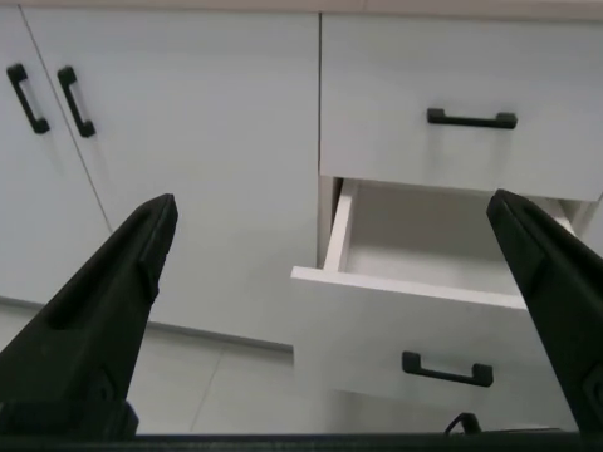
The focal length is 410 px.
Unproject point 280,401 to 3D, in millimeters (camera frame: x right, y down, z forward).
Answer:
(-44, 371, 866)

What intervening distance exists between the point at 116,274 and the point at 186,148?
542 millimetres

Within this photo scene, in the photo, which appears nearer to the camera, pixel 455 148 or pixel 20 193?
pixel 455 148

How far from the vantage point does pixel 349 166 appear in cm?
58.0

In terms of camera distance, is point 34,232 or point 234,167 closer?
point 234,167

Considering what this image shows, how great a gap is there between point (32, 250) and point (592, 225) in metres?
0.97

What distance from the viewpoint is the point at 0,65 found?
588 mm

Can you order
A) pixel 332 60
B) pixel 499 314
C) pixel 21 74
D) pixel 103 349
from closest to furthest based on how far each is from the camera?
pixel 103 349 → pixel 499 314 → pixel 332 60 → pixel 21 74

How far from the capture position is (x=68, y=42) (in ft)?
1.79

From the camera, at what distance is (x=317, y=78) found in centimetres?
51.4

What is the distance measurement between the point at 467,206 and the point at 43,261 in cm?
85.2

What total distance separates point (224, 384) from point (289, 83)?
2.162 feet

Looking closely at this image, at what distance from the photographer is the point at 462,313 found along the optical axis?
434mm

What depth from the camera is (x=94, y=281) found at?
0.10 meters

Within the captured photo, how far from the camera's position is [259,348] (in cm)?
94.7

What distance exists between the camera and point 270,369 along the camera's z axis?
0.91 metres

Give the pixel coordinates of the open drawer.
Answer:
[383, 329]

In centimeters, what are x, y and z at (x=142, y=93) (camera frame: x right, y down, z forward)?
(-21.7, -18.1, 56.9)
